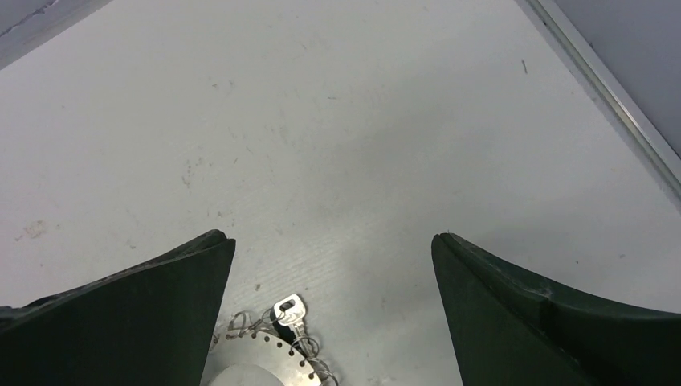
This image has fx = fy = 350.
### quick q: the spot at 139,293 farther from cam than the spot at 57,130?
nope

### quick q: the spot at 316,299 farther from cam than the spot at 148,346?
yep

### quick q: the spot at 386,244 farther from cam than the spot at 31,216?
nope

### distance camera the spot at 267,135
32.3cm

